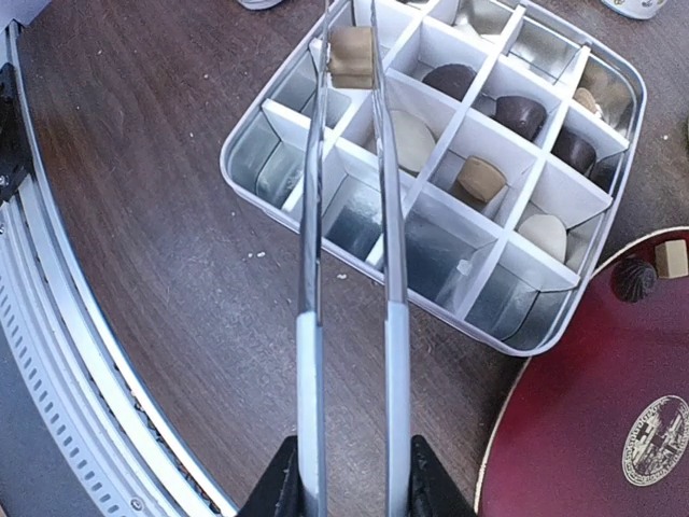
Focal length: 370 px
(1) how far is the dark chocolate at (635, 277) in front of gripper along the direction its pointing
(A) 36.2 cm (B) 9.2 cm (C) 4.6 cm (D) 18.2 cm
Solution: (B) 9.2 cm
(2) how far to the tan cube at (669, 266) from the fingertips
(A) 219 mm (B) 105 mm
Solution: (A) 219 mm
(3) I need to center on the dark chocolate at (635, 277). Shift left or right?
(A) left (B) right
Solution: (B) right
